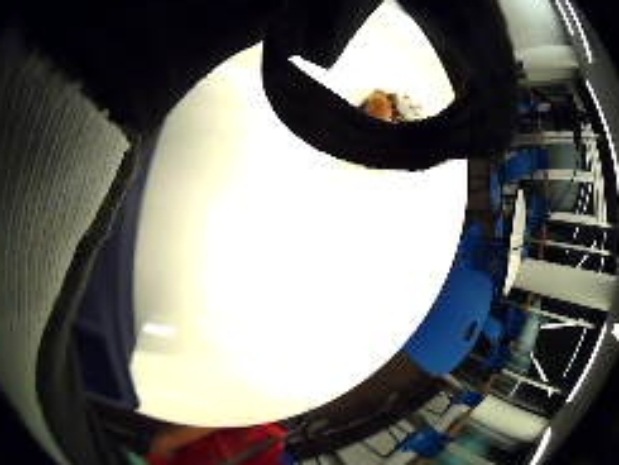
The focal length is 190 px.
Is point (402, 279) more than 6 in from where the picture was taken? Yes.
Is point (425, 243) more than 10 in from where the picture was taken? Yes.
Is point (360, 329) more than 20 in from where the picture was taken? No.
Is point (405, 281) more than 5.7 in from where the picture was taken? Yes.
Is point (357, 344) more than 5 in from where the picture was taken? Yes.
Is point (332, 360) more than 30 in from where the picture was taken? No.
